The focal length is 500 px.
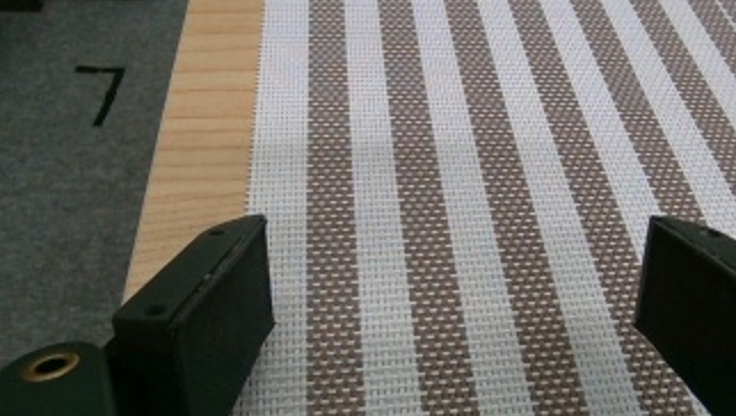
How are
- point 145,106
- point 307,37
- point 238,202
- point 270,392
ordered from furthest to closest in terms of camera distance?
point 145,106 > point 307,37 > point 238,202 > point 270,392

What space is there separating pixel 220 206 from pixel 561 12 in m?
0.129

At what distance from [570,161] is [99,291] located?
83.6 cm

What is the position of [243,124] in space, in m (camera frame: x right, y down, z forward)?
(-0.033, -0.022, 0.137)

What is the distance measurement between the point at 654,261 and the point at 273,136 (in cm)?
9.6

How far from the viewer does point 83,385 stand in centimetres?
5.9

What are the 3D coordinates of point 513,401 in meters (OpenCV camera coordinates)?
(0.029, 0.039, 0.097)

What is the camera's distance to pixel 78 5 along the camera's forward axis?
46.85 inches

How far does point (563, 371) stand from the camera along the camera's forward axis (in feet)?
0.329

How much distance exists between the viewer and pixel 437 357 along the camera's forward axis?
0.102m

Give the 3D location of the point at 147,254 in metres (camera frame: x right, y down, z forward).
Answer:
(-0.049, 0.011, 0.116)

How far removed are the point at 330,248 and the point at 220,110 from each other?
0.053m

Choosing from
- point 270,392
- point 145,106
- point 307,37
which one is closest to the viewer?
point 270,392

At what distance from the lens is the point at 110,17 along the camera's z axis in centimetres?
116.8

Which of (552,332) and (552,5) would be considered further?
(552,5)

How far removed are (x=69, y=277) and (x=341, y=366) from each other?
0.855 metres

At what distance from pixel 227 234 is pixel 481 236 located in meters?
0.061

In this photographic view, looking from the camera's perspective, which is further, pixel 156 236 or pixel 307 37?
pixel 307 37

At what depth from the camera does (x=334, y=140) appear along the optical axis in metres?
0.134

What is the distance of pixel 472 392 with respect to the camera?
0.322 feet

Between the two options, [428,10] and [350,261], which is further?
[428,10]

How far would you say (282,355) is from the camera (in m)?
0.103

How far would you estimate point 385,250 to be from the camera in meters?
0.116
